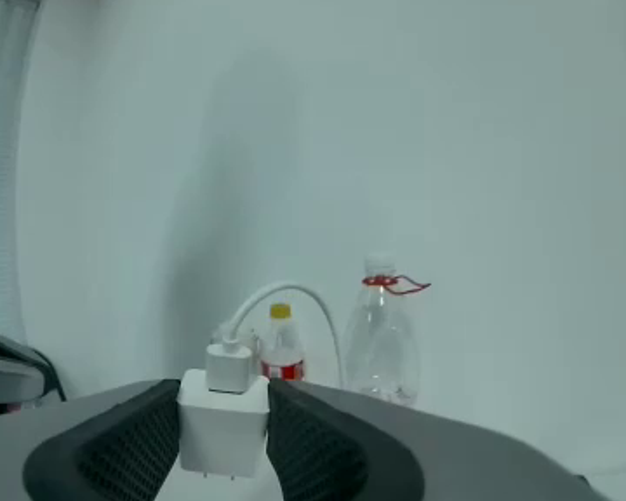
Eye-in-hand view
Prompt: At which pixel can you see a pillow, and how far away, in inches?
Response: I can't tell, because I don't see any pillow.

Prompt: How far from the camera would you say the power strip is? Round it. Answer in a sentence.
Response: I can't tell, because I don't see any power strip.

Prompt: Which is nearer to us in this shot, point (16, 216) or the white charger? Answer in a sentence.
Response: In this photo, of point (16, 216) and the white charger, the one closer to the camera is the white charger.

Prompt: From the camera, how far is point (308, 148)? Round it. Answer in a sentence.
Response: In this image, the depth of point (308, 148) is roughly 15 inches.

